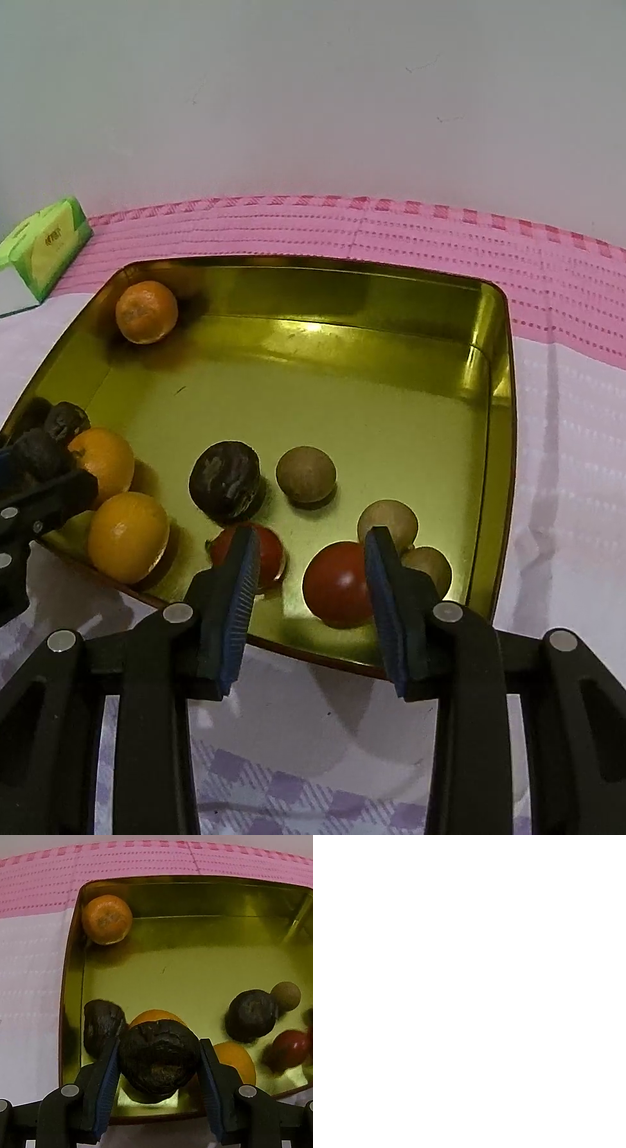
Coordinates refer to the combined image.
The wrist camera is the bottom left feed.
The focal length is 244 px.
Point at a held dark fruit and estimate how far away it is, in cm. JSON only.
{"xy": [158, 1059], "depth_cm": 10.4}
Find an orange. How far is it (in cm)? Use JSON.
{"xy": [107, 920], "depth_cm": 18.5}
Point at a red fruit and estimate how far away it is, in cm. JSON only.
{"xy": [291, 1048], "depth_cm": 14.1}
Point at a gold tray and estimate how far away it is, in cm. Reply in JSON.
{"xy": [306, 935], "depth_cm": 23.4}
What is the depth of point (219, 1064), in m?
0.096
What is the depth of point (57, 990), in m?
0.184
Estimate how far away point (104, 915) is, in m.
0.185
